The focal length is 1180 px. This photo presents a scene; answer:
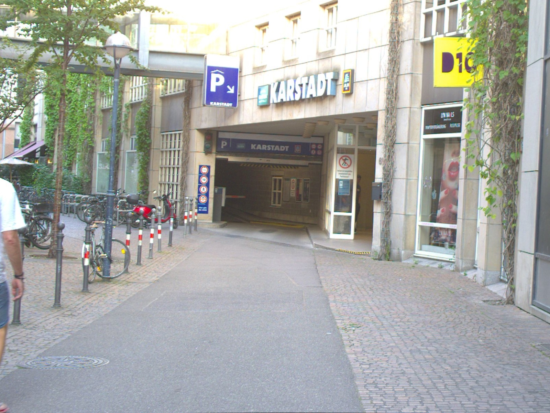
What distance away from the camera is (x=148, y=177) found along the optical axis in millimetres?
44251

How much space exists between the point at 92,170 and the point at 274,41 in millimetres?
22220

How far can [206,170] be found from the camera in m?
39.3

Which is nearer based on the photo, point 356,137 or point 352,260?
point 352,260

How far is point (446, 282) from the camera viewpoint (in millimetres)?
19941

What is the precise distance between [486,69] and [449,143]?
7261 millimetres

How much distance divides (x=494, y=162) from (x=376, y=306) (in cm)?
509

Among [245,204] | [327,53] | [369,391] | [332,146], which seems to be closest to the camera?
[369,391]

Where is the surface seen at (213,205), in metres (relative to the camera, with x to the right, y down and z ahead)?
(-2.03, -0.02, 39.35)

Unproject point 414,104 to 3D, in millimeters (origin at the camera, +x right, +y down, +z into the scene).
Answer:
(2973, -2155, 25007)

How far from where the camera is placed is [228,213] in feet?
139

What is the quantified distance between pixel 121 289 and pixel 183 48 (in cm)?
1906

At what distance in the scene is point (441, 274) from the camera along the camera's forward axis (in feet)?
70.9

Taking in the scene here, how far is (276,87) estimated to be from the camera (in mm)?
32687

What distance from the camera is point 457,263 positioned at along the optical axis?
2348 cm

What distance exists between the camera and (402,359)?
1053cm

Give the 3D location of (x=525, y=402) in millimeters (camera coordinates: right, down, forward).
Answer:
(1827, 1417, 8585)

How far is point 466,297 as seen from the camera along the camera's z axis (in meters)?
17.3

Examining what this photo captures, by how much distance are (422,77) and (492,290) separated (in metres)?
7.38

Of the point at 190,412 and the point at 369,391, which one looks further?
the point at 369,391

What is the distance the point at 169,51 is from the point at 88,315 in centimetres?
2251

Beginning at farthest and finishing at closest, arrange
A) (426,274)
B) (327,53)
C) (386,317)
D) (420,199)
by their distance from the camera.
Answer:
(327,53) → (420,199) → (426,274) → (386,317)

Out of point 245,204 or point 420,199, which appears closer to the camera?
point 420,199
